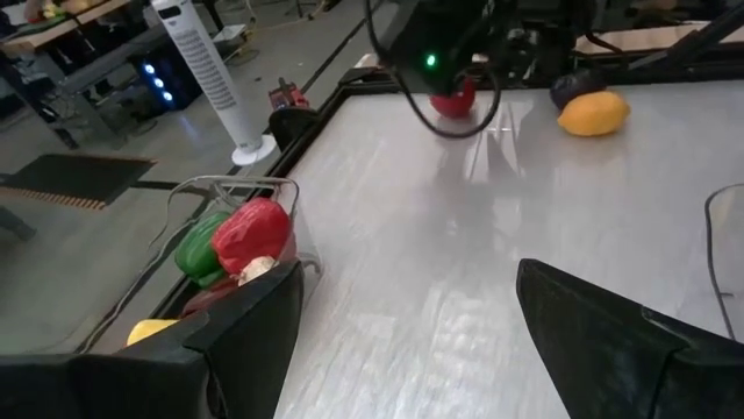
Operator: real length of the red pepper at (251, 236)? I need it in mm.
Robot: I'd guess 79 mm.
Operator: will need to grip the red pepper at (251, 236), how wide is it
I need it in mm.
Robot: Best guess: 53 mm.
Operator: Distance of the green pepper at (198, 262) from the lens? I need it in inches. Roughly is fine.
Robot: About 15 in from the camera.
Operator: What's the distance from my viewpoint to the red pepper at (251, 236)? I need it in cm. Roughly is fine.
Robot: Close to 36 cm.
